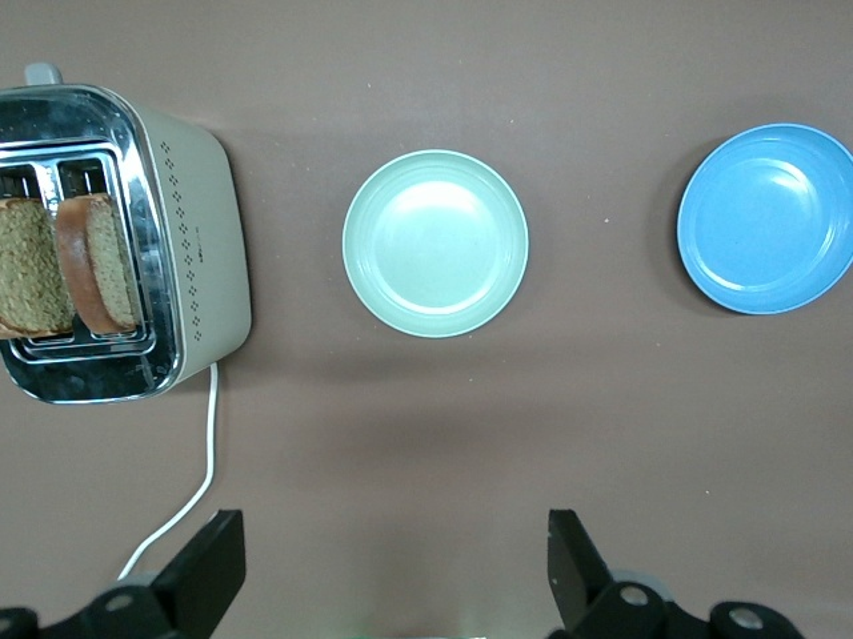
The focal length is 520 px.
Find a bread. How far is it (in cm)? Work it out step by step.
Pixel: (89, 242)
Edges: (79, 197), (110, 332)
Size in the image = √((110 − 79)² + (332 − 197)²) = 139 px
Physical size ≈ 9.9 cm
Distance = focal length × physical size / size in the image = 520 × 9.9 / 139 = 37.0 cm
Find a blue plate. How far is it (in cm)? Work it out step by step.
Pixel: (765, 233)
Edges: (765, 125), (765, 313)
Size in the image = 313 − 125 = 188 px
Physical size ≈ 19.9 cm
Distance = focal length × physical size / size in the image = 520 × 19.9 / 188 = 55.0 cm
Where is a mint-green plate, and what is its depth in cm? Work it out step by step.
Pixel: (433, 226)
Edges: (435, 151), (435, 337)
Size in the image = 337 − 151 = 186 px
Physical size ≈ 20.0 cm
Distance = focal length × physical size / size in the image = 520 × 20.0 / 186 = 55.9 cm
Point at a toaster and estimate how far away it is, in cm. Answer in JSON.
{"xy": [75, 140], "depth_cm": 38.5}
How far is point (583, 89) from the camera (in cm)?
54.5
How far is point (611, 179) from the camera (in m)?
0.561
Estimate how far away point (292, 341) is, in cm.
60.2
